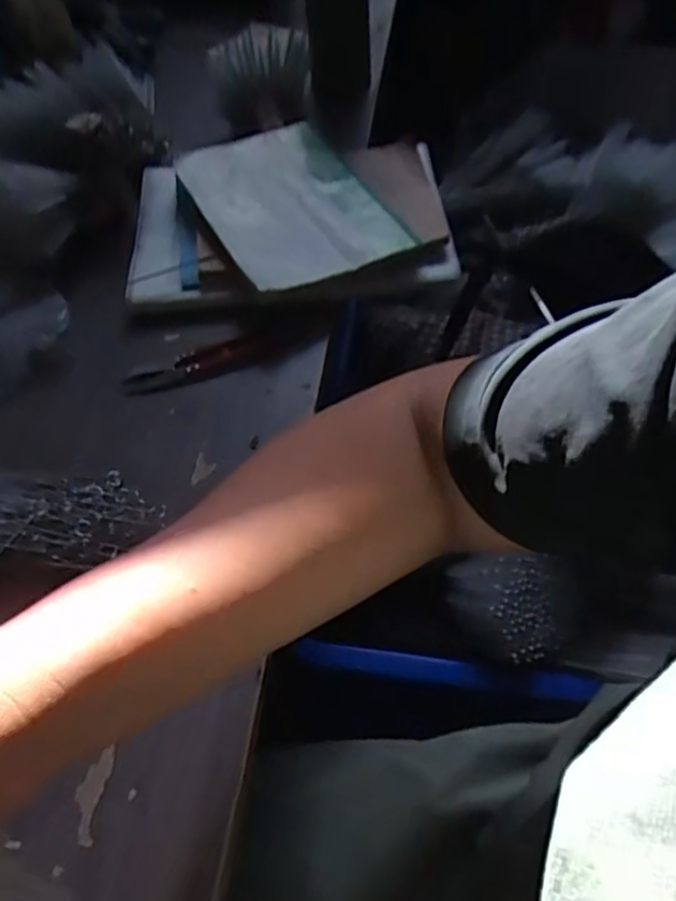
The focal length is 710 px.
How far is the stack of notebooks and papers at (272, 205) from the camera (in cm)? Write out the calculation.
Endpoints: (130, 254), (450, 232)
True size: about 26.0 cm
Apparent size = sqrt((450 - 130)^2 + (254 - 232)^2) = 321 px
Distance from the camera = focal length * true size / apparent size = 710 * 26.0 / 321 = 57.5 cm
